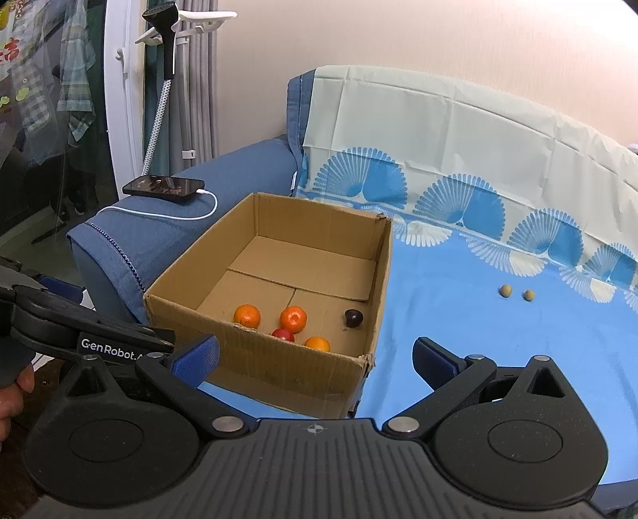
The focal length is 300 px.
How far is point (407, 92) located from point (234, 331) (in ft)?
2.46

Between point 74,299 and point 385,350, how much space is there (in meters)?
0.42

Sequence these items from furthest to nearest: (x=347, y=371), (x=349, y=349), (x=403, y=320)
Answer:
1. (x=403, y=320)
2. (x=349, y=349)
3. (x=347, y=371)

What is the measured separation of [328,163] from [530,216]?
0.62 metres

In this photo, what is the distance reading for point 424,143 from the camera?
72.9cm

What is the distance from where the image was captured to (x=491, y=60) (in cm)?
63.9

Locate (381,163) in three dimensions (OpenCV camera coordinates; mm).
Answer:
(182, -290, 788)

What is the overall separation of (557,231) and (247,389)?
89.4cm

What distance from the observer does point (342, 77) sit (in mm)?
736

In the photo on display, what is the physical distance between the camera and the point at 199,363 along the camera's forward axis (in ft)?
0.36

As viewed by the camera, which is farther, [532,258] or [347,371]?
[532,258]

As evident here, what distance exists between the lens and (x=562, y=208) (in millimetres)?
636

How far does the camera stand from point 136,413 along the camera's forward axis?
2.13 inches

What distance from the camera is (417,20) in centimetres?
66.1

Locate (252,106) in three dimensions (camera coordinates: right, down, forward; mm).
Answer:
(-252, -631, 1037)

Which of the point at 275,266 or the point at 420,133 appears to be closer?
the point at 275,266

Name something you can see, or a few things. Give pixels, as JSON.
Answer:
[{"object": "poster", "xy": [10, 54]}]

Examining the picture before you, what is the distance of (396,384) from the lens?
1.302 feet
